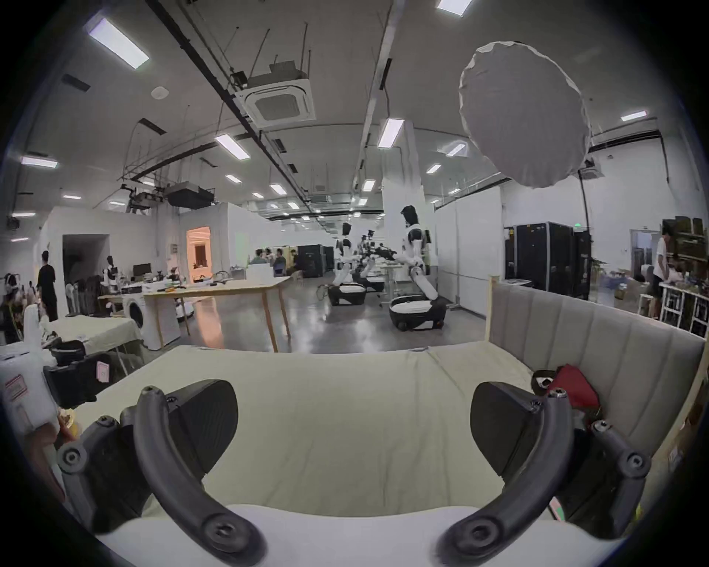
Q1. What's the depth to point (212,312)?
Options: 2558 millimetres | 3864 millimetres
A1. 3864 millimetres

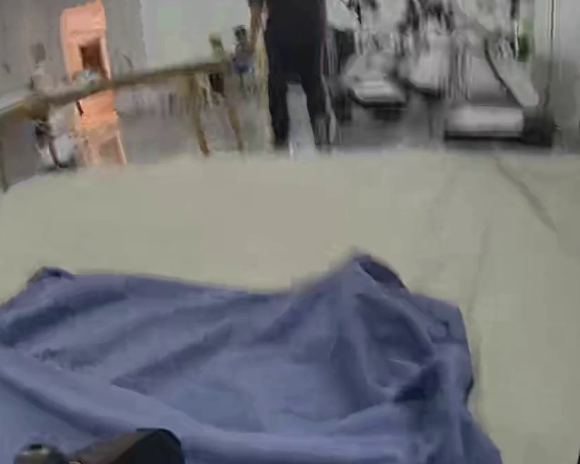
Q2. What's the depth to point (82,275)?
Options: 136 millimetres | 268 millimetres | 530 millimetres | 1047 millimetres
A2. 530 millimetres

